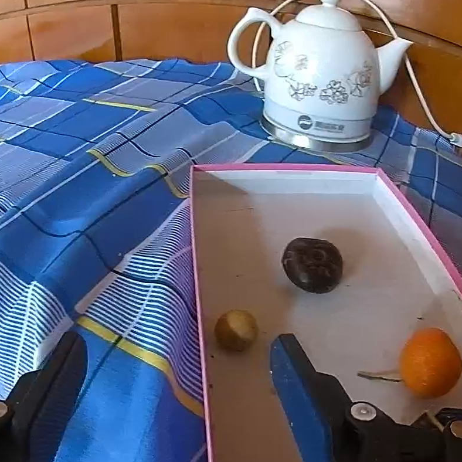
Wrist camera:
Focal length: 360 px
If both were the same real size, which would look smaller in the photo: the small yellow-green fruit @ (237, 330) or the white floral kettle?
Answer:
The white floral kettle.
Say someone nudges the white floral kettle straight toward the middle of the picture. Would it slide left or right?
Answer:
Left.
If pixel rows were numbered from the bottom of the photo upward, which of the white floral kettle or the dark wrinkled fruit @ (313, 264) would sit on a lower-numbered row?
Answer:
The dark wrinkled fruit.
If the white floral kettle had been mistakenly moved to exactly where the small yellow-green fruit @ (237, 330) is, which way would it need to go back in the image, left or right?
Answer:
Right.
If a vertical line swept across the image from left to right, which would it hit last: the orange @ (430, 360) or the dark wrinkled fruit @ (313, 264)?
Answer:
The orange.
Pushing the orange @ (430, 360) from its right side in the image, would it travel toward the middle or the edge of the photo?
Answer:
The middle.
